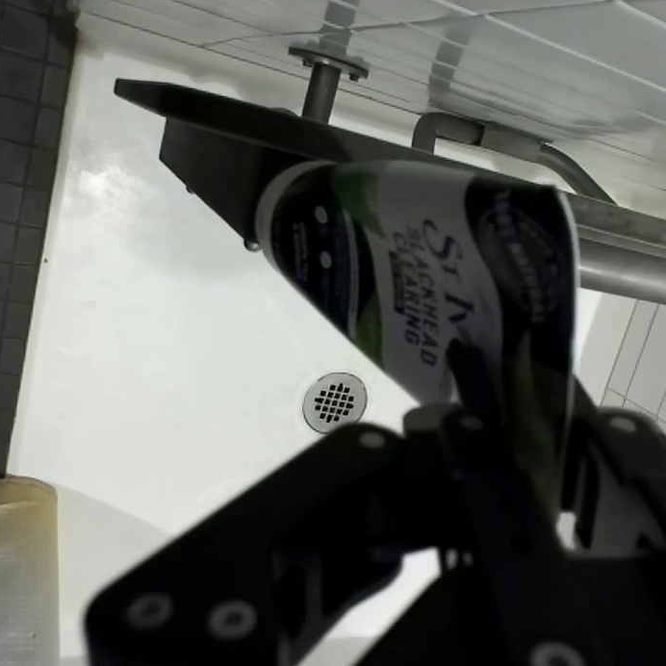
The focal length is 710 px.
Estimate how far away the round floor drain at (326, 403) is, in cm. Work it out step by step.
Physical size ≈ 11.4 cm
Opposite edges: (303, 412), (363, 389)
Size in pixels = sqrt((363 - 303)^2 + (412 - 389)^2) = 64 px
Depth = focal length * physical size / size in pixels = 710 * 11.4 / 64 = 126.5 cm
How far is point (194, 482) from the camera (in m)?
1.163
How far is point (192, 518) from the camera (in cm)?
118.2
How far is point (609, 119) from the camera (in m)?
0.493
